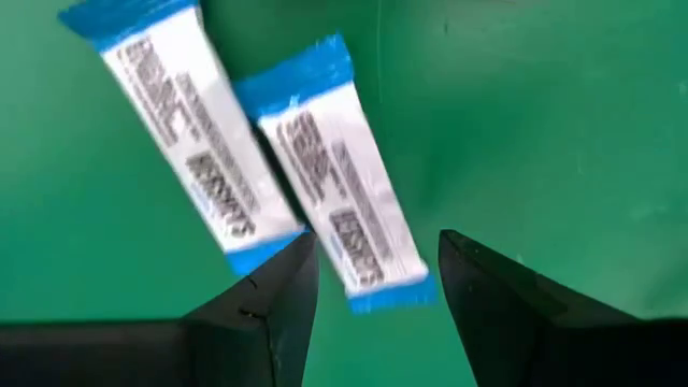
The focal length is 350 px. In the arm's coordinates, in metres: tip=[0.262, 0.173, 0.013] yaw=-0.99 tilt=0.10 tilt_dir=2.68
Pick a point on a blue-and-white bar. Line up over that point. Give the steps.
Blue-and-white bar: pixel (334, 219)
Spot straight below the gripper: (377, 238)
Offset right in the image ~ -0.014 m
Offset up in the image ~ 0.007 m
Image right, in the arm's axes = (cos(yaw), sin(yaw)) = (cos(-0.99), sin(-0.99)) = (0.549, -0.836)
Image up, in the arm's axes = (-sin(yaw), cos(yaw)) = (0.836, 0.549)
Move = offset right * image right + offset up * image up = -0.014 * (0.549, -0.836) + 0.007 * (0.836, 0.549) = (-0.002, 0.016) m
Target = tip + move = (0.262, 0.173) + (-0.002, 0.016) = (0.260, 0.189) m
Length of the move = sqrt((-0.002)**2 + 0.016**2) = 0.016 m
Lined up to begin with (within 0.02 m)? 0.016 < 0.02, so yes
